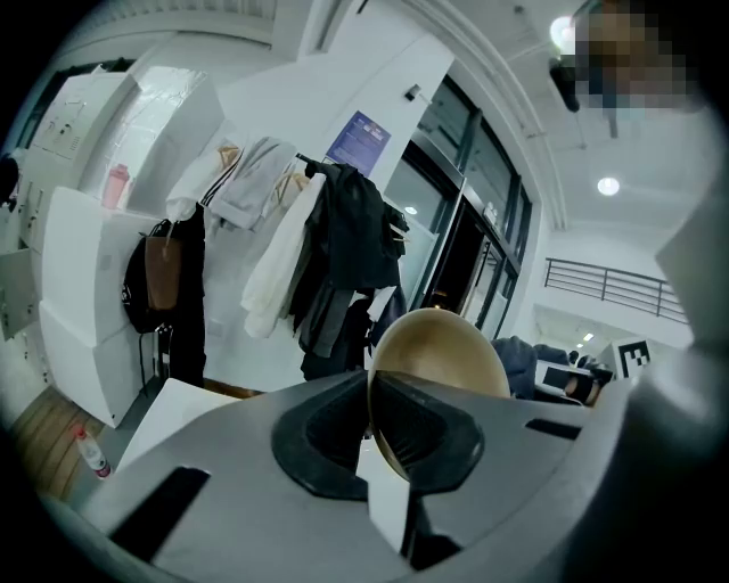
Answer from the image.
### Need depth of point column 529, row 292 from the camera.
~271 cm

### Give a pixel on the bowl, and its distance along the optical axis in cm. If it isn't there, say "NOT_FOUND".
column 440, row 353, 13 cm

